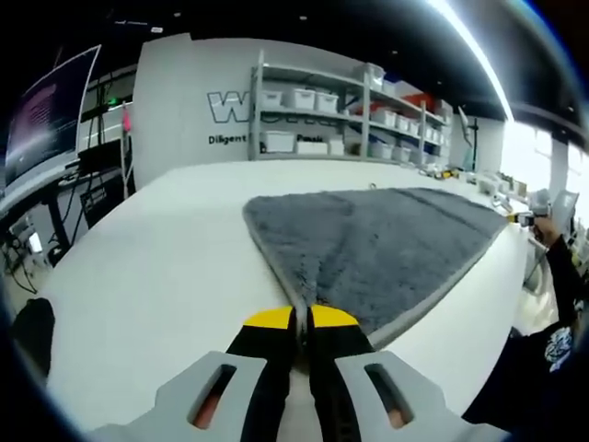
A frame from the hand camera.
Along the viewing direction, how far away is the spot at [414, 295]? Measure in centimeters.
12.7 cm
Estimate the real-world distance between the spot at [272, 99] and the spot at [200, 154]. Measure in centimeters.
120.2 cm
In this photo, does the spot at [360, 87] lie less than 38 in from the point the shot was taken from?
no
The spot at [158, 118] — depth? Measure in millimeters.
1852 mm
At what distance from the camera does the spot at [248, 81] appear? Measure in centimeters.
219.1 cm
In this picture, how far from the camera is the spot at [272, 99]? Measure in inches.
79.6 in
